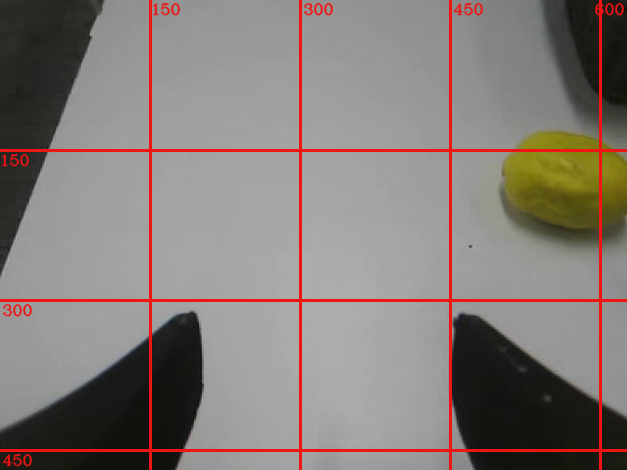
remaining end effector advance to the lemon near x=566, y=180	7.6in
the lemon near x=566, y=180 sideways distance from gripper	6.1in right
